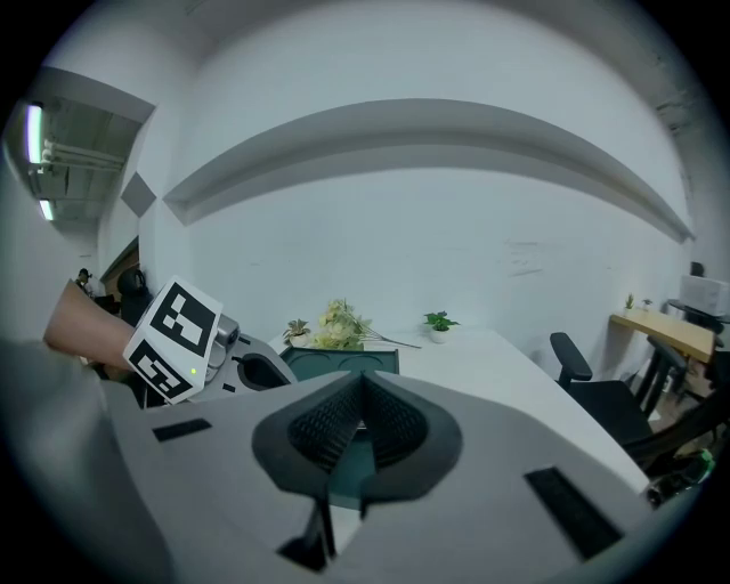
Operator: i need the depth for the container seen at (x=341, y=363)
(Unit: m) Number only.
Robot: 0.311
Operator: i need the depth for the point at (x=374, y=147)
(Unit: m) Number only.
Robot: 0.510
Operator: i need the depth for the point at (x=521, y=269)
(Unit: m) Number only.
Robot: 0.501
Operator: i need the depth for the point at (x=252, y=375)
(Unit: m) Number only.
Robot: 0.176
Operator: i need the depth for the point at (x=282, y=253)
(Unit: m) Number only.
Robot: 0.618
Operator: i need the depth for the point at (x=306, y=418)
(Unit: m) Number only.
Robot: 0.060
